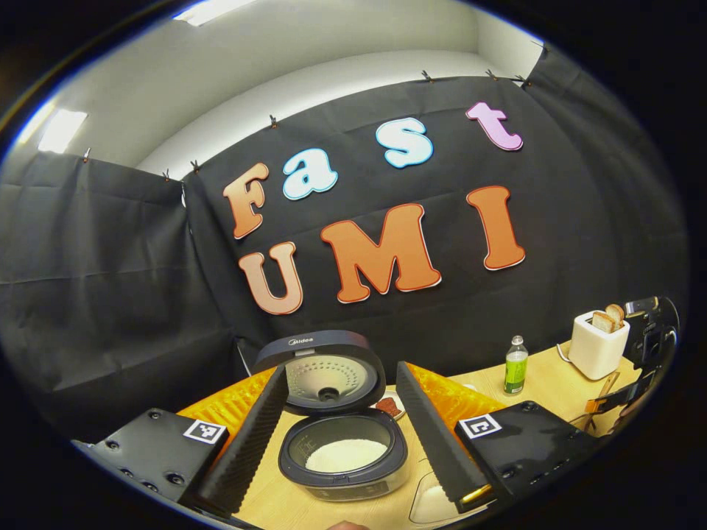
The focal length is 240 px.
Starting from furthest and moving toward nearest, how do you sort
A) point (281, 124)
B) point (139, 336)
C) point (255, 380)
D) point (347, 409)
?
point (281, 124)
point (139, 336)
point (347, 409)
point (255, 380)

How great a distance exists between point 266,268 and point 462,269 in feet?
2.48

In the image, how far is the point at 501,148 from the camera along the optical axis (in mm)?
619

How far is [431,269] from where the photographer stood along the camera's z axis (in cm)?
72.4

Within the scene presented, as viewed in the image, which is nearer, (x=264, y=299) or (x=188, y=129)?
(x=264, y=299)

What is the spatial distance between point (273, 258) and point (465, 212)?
2.447 ft

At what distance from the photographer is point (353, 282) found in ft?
2.66

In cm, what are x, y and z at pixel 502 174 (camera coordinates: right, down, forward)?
(51.3, -34.6, 62.8)

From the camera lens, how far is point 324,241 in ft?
2.75

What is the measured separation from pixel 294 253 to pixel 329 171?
0.38 m

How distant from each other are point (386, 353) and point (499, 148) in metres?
0.94

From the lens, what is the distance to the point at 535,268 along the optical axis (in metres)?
0.60

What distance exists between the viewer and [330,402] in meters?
0.39

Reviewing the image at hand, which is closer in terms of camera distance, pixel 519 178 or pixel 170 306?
pixel 519 178

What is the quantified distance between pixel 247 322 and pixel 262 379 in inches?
41.46

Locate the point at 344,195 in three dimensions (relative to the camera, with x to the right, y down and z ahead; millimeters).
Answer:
(-30, -284, 811)

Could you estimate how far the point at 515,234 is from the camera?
62.6cm

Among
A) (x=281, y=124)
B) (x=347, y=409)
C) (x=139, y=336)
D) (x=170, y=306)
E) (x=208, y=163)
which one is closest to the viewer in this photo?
(x=347, y=409)

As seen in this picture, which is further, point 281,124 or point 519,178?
point 281,124

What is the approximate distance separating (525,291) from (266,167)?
1160 mm

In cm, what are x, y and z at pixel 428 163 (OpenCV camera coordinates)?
(26.4, -39.2, 71.1)

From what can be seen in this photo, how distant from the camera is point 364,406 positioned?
397mm

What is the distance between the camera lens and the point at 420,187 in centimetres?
72.4
